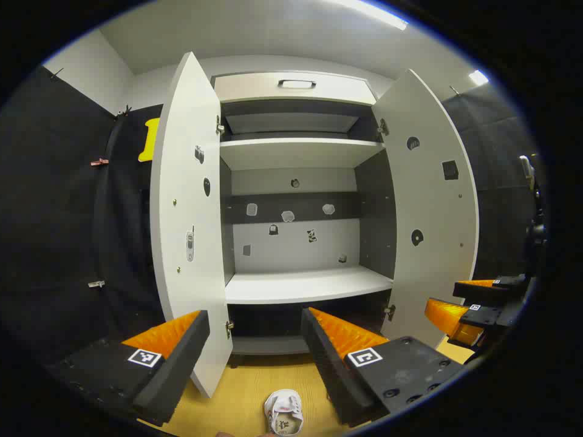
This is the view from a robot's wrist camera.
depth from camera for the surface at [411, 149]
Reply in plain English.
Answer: Measured from the camera, the surface at [411, 149] is 0.368 m away.
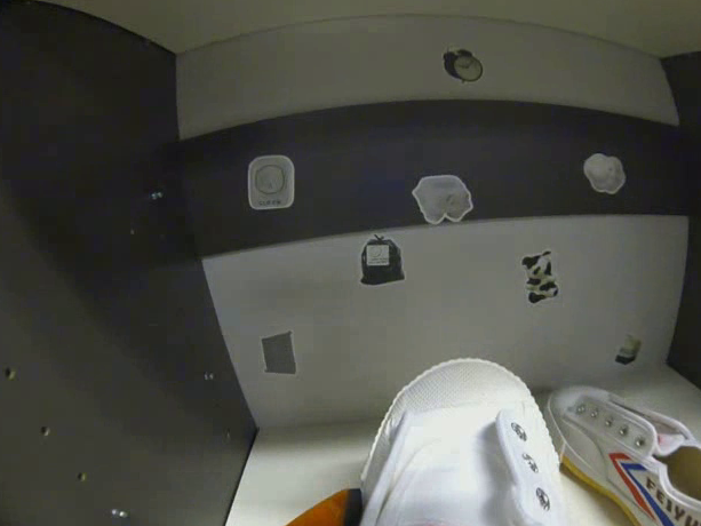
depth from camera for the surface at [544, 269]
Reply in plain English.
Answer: Measured from the camera, the surface at [544, 269] is 0.286 m away.
